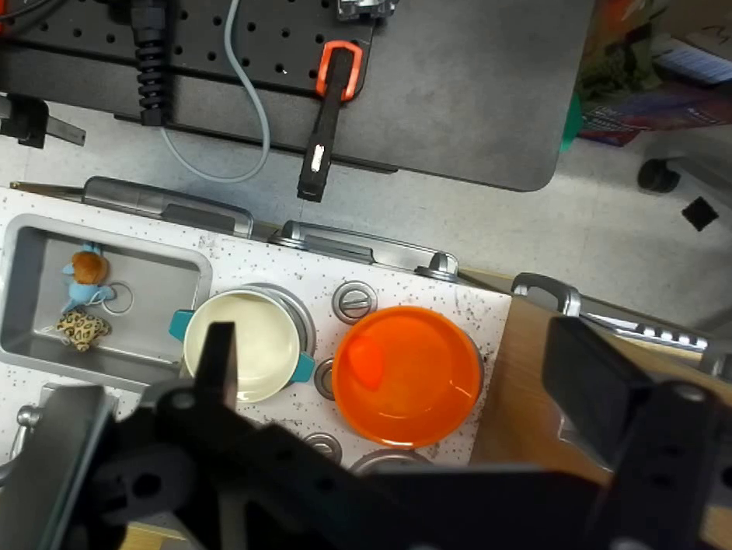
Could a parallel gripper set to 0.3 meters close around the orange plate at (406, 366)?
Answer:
yes
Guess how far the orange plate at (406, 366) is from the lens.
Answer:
671 millimeters
